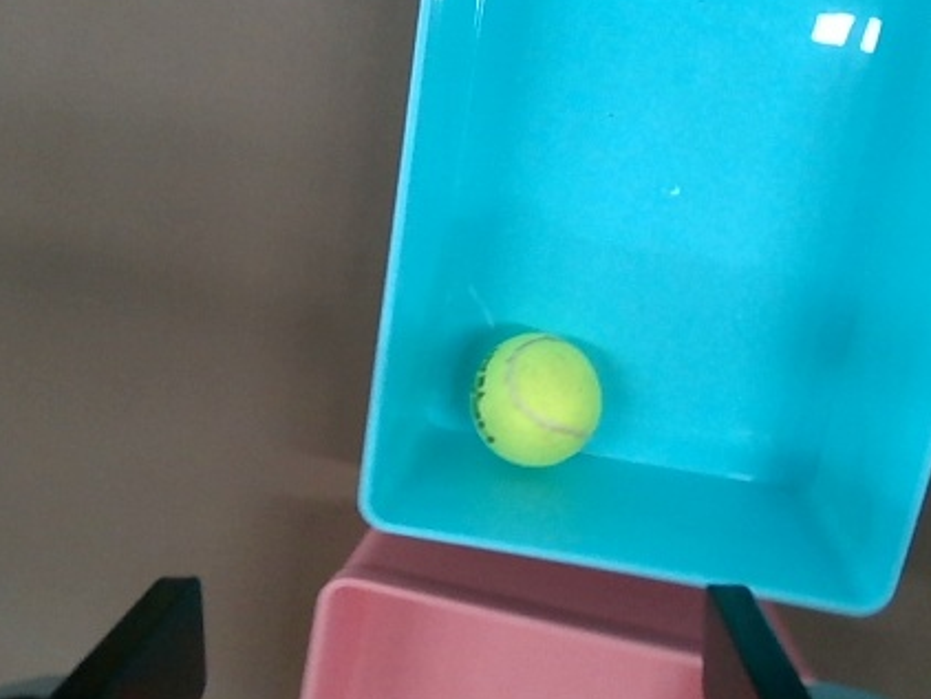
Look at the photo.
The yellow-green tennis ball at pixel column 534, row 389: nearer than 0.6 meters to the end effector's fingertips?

Yes.

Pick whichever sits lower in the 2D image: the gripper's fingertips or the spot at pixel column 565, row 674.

The spot at pixel column 565, row 674.

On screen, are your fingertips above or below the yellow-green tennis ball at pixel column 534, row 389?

Below.

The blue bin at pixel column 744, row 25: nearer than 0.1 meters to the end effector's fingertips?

No.

